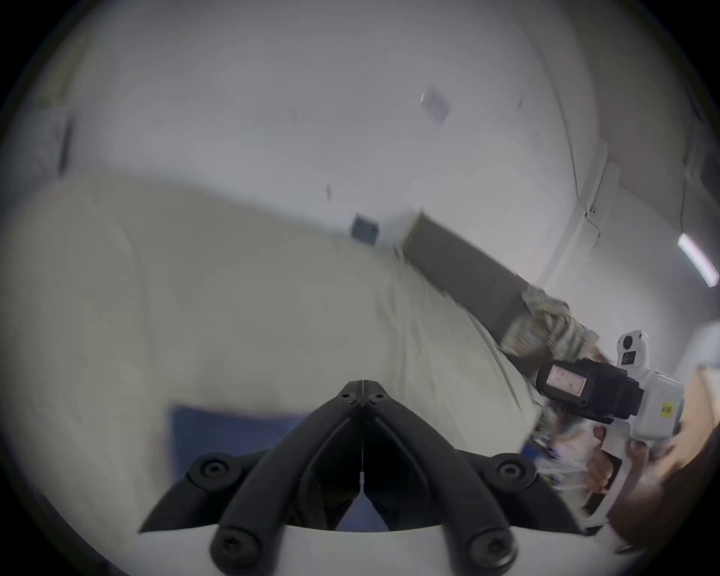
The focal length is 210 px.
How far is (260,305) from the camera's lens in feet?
1.333

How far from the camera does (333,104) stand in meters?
0.782

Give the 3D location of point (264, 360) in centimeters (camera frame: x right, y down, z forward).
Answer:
(-15.4, 11.5, 30.8)

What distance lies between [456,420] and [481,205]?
1764mm

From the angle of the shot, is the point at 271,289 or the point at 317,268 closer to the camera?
the point at 271,289

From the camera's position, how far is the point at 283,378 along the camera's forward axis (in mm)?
299

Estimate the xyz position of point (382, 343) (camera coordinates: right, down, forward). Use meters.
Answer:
(0.051, 0.131, 0.495)

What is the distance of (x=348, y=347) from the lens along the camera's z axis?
1.420 feet

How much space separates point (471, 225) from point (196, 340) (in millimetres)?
1952

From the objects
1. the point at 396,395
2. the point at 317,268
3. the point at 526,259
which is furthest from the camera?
the point at 526,259

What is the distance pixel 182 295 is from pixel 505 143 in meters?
2.250

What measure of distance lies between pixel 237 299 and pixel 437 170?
1.395 metres

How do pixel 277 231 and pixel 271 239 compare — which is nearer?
pixel 271 239

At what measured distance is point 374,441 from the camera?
72 mm

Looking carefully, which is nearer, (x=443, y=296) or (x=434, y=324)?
(x=434, y=324)

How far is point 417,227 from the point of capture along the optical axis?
131.4 centimetres

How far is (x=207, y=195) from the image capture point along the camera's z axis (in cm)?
79.1

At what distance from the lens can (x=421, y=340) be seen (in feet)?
1.909

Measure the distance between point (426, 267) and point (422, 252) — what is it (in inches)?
4.48

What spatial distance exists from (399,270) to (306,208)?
0.590m

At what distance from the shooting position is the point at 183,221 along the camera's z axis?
1.631 ft

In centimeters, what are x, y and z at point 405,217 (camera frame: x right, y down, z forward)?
(29.6, -47.3, 135.1)

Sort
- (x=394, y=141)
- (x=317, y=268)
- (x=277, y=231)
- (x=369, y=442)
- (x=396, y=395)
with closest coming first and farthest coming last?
(x=369, y=442), (x=396, y=395), (x=317, y=268), (x=277, y=231), (x=394, y=141)
